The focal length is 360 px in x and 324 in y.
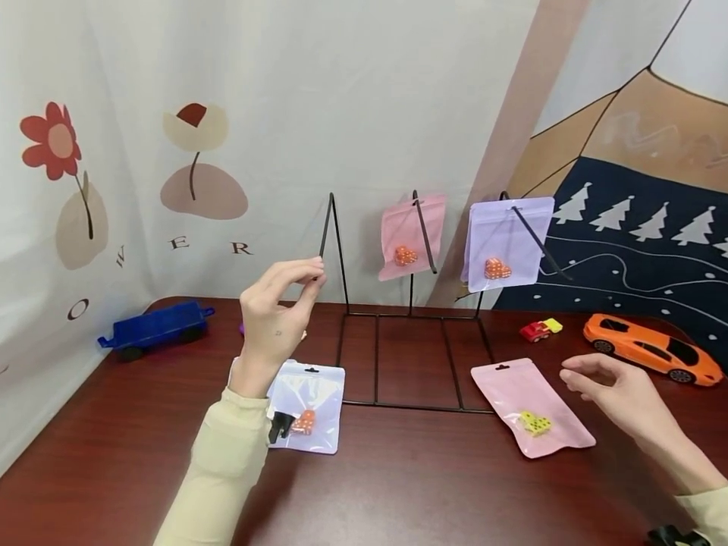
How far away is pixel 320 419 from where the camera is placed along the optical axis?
0.494 meters

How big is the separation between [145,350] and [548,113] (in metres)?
0.733

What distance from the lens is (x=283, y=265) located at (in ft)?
1.138

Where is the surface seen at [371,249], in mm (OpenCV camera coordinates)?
(12, -44, 616)

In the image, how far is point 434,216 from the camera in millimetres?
523

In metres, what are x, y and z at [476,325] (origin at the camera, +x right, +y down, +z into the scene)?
(0.205, 0.107, 0.676)

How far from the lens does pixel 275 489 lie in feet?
1.410

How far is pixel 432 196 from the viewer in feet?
1.679

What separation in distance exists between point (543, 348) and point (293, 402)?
16.83 inches

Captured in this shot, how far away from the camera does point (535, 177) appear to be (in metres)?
0.542

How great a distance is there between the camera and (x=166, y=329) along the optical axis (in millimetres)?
605

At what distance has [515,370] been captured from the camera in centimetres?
57.2

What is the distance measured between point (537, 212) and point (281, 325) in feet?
1.185

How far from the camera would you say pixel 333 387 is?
1.755ft

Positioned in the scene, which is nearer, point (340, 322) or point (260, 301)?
point (260, 301)

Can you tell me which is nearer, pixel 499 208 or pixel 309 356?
pixel 499 208

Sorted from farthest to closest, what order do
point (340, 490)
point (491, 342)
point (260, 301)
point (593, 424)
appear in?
1. point (491, 342)
2. point (593, 424)
3. point (340, 490)
4. point (260, 301)

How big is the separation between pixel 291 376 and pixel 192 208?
13.82 inches

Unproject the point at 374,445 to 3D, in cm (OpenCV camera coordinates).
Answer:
(1.3, 25.3, 47.6)

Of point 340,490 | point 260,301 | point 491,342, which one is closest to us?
point 260,301

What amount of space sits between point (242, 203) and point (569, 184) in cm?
50.2

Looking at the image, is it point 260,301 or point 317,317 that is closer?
point 260,301

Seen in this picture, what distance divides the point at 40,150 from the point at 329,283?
1.533ft
